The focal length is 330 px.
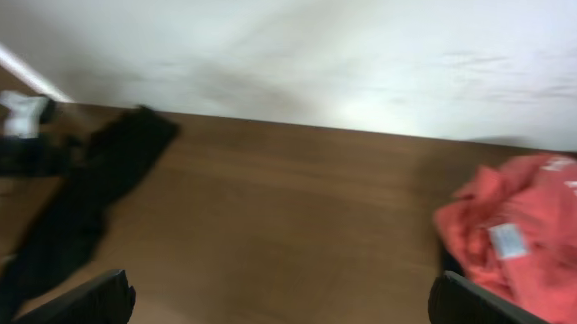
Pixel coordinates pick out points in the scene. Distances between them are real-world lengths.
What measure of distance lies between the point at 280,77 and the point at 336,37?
14.4 centimetres

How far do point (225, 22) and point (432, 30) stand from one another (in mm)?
306

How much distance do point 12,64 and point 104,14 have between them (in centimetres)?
47.2

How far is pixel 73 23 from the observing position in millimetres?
640

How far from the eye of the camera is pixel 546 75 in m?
0.429

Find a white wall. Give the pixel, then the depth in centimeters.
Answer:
(313, 49), 51.0 centimeters

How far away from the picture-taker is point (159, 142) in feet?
2.561

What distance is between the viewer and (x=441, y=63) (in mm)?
462

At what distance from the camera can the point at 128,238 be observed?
0.678 metres

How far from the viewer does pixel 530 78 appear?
43.8cm

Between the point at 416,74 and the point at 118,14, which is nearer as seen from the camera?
the point at 416,74

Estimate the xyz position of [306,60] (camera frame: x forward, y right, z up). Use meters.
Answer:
(0.536, 0.029, 0.166)

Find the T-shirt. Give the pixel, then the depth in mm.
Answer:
(547, 259), 348 mm

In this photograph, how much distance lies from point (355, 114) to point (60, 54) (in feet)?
2.327

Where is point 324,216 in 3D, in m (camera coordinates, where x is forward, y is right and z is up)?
(0.589, 0.065, -0.099)

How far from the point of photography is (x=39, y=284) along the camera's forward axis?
66.6 centimetres

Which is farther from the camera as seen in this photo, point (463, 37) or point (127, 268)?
point (127, 268)

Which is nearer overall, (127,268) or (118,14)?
(118,14)

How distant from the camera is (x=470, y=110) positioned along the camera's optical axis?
52.1 cm
